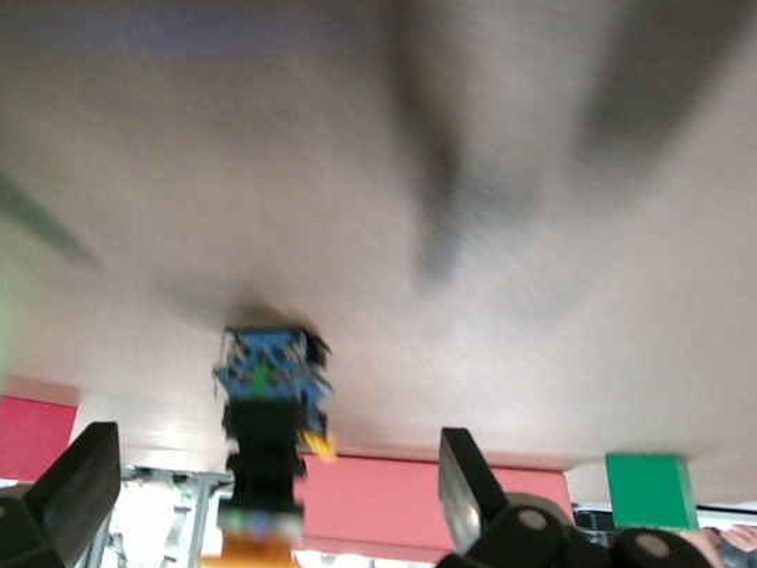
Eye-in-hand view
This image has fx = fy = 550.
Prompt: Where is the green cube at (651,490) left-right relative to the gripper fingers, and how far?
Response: I'd say 10.2 in right.

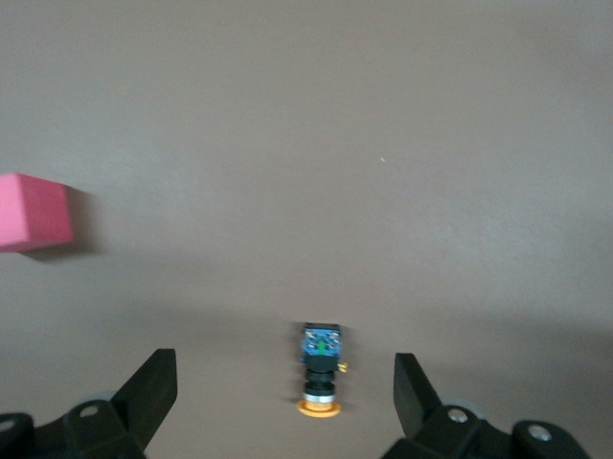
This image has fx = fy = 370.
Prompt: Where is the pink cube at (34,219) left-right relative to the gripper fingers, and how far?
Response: I'd say 9.0 in left.

